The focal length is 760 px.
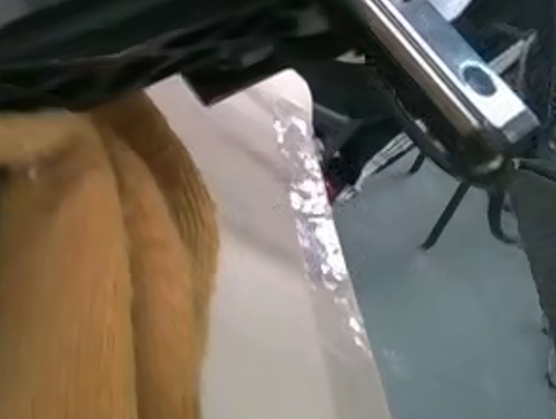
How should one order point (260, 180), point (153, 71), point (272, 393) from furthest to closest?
1. point (260, 180)
2. point (272, 393)
3. point (153, 71)

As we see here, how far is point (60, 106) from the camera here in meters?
0.107

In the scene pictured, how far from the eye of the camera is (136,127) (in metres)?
0.124

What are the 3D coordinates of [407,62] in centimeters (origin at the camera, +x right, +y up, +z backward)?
(2.0, 2.3, -11.8)

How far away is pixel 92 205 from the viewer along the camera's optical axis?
10.1 cm

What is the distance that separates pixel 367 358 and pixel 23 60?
0.505 feet

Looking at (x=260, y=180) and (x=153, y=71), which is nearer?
(x=153, y=71)

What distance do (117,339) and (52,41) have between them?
0.040 meters

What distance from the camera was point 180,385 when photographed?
0.329 ft

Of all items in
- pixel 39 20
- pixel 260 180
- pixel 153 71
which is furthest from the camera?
pixel 260 180

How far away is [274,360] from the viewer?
0.621 feet

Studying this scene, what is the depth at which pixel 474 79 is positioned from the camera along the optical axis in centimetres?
11.7

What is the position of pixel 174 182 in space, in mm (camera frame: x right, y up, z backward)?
(-17, 4, -125)

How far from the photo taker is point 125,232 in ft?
0.344

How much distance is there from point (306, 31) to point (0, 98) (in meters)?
0.056

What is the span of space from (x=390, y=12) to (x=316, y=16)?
0.015 meters

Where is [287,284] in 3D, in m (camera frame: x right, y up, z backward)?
(0.002, -0.021, -0.218)

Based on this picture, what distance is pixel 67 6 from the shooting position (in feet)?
0.325

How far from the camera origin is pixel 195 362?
0.106 metres

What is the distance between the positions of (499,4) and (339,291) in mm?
103

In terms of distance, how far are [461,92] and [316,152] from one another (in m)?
0.180

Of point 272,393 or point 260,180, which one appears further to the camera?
point 260,180
